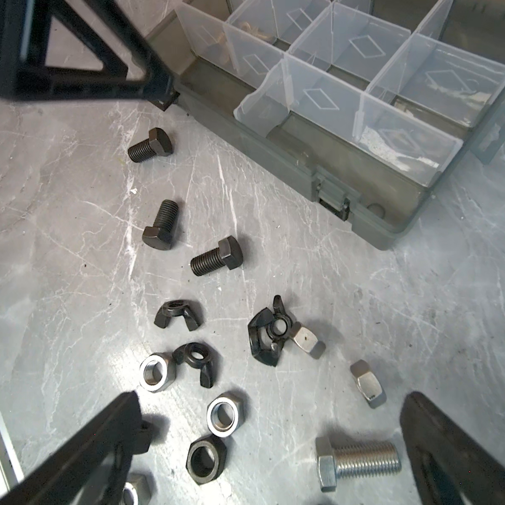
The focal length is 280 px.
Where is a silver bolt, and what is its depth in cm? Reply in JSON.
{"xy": [361, 460], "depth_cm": 17.1}
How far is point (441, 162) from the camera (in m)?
0.19
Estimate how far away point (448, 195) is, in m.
0.23
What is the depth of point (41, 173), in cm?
31.9
